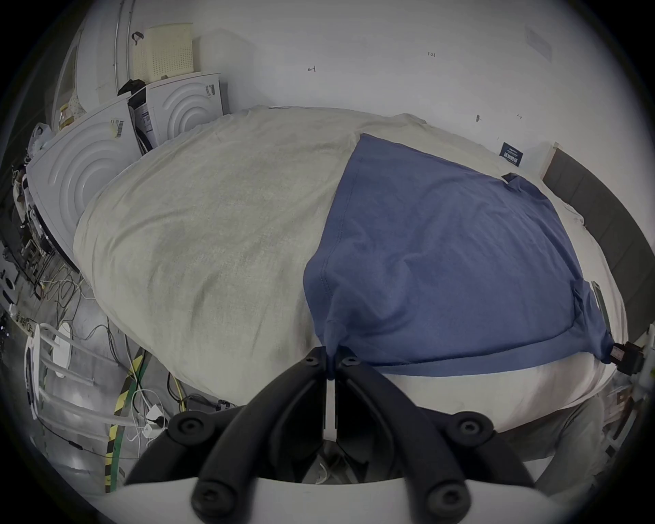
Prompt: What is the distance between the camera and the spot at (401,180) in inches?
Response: I'd estimate 11.0 inches.

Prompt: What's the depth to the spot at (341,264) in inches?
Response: It's about 6.5 inches away.

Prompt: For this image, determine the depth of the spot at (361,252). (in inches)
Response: I'd say 7.1 inches.

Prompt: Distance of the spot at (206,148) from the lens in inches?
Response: Roughly 15.0 inches from the viewpoint.

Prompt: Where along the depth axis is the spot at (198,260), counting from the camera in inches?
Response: Looks like 6.8 inches.

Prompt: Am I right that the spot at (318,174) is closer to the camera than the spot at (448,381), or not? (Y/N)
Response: N.

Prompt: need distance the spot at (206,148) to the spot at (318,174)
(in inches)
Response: Just about 13.8 inches.

